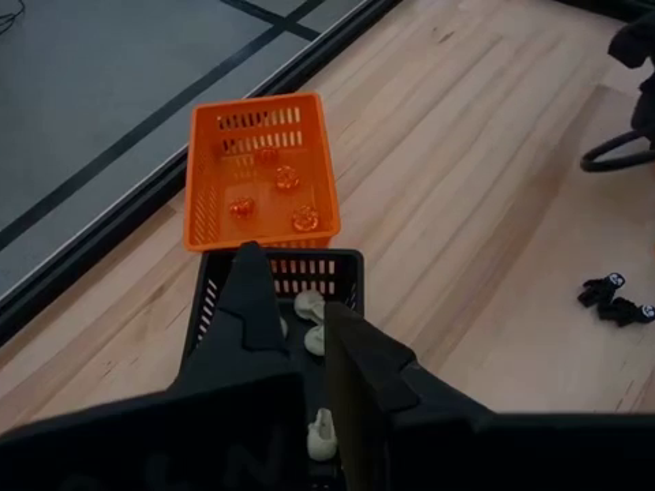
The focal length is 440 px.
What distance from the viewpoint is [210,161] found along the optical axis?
39.9cm

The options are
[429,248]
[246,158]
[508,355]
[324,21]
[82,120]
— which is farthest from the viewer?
[324,21]

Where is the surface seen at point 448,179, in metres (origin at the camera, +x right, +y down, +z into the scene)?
(0.109, -0.060, 0.411)

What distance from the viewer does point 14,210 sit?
1489mm

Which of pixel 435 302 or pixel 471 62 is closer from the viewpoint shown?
pixel 435 302

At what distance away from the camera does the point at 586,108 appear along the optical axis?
0.455 m

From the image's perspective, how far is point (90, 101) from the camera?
1.794 meters

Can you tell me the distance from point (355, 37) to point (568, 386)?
0.426 metres

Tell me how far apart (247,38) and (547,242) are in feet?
6.416

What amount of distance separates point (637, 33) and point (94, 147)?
5.680 ft

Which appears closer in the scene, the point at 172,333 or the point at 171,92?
the point at 172,333

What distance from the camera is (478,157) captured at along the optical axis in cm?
42.4

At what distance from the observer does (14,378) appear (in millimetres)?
318

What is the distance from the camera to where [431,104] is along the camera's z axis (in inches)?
18.27

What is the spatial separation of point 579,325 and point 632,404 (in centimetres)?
5.9

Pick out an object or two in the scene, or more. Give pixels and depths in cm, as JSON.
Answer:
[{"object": "black tray", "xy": [350, 270], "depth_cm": 31.5}, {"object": "orange tray", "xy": [258, 180], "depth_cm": 41.3}]

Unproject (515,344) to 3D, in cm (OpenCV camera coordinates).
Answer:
(13.5, 7.2, 32.7)

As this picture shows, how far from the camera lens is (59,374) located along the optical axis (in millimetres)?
320
